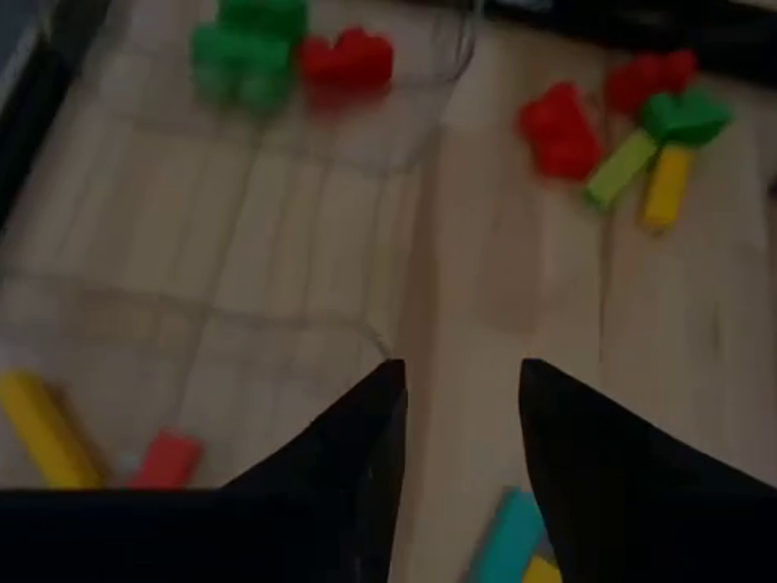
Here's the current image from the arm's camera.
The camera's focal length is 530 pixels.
- A curtain is raised over the photo from its bottom edge. Which of the chunky green block near (685, 120) or the yellow block near (46, 431) gets covered first?
= the yellow block
- With image rows numbered from the top starting at zero, is the row number of the chunky green block near (685, 120) larger than that of the red block near (175, 451)?
= no
- With only rightward moves allowed in the camera's view, which of the yellow block near (46, 431) or the red block near (175, 451) should be moved to close the gap between them?
= the yellow block
- Which side of the yellow block near (46, 431), right or left from the camera's view, is farther from the red block near (175, 451) for a hand to reach in?
= left
- If the camera focused exactly on the yellow block near (46, 431), would the chunky green block near (685, 120) be blurred because it lies behind the focus or in front of the focus?
= behind the focus
- Does the yellow block near (46, 431) miss out on being the less distant of it and the chunky green block near (685, 120) from the lens?
= no
